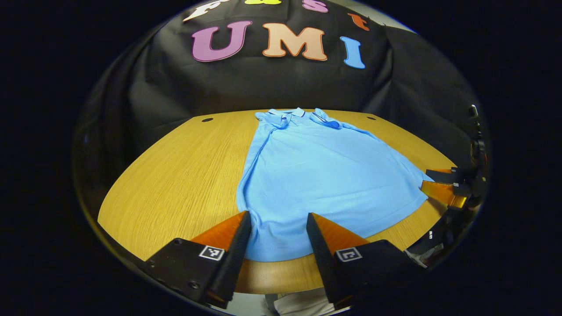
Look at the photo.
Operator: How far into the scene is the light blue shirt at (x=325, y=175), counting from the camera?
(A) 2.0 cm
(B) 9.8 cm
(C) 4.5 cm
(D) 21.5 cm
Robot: (D) 21.5 cm
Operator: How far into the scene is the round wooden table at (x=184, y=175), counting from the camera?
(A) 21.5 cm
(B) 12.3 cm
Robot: (A) 21.5 cm
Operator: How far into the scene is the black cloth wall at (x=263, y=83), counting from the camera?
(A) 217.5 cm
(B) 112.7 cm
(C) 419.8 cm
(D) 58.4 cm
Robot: (D) 58.4 cm
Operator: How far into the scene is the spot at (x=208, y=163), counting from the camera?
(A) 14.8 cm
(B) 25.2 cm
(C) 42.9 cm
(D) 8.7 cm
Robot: (B) 25.2 cm
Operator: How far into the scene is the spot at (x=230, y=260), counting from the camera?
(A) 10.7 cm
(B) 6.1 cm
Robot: (B) 6.1 cm
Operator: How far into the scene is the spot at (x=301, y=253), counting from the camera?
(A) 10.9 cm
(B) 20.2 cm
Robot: (A) 10.9 cm
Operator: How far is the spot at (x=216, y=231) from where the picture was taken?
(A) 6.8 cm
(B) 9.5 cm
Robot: (B) 9.5 cm
